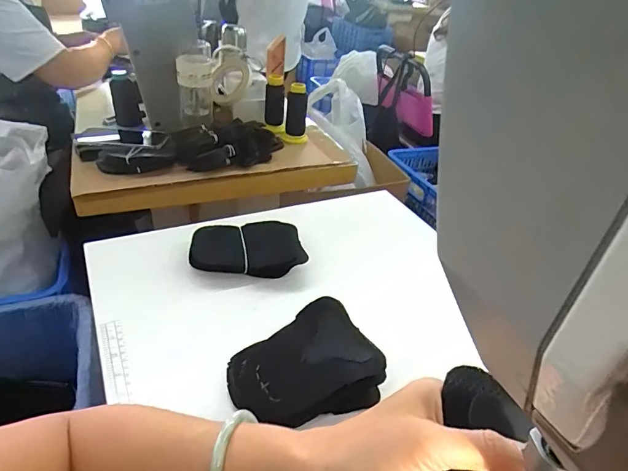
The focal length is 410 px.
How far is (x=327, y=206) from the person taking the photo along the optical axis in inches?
28.23

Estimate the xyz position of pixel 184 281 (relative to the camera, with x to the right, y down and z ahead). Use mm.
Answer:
(-169, 61, 533)

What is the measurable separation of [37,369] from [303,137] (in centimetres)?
66.6

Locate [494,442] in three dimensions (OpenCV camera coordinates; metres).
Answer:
(0.088, 0.101, 0.199)

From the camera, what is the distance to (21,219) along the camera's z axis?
73.3 cm

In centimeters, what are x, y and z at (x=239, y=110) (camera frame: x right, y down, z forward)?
(-16.6, -27.8, 90.7)

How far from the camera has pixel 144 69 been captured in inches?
31.85

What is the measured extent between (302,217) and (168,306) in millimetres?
271

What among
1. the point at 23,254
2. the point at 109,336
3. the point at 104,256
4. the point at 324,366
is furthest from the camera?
the point at 23,254

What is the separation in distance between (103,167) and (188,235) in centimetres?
25.6

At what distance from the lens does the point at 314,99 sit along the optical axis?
1445 millimetres

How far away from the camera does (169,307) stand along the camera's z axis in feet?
1.64

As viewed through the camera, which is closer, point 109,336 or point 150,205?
point 109,336

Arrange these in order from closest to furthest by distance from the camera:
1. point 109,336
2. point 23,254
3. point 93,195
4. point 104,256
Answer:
point 109,336 < point 104,256 < point 93,195 < point 23,254

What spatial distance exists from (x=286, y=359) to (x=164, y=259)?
234 mm

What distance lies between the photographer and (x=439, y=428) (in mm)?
202

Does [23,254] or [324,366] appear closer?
[324,366]

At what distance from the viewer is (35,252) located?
2.469 feet

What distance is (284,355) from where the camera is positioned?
0.41m

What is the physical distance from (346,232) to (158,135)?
0.46 m

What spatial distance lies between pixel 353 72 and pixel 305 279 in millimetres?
1360

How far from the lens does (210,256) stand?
0.55m
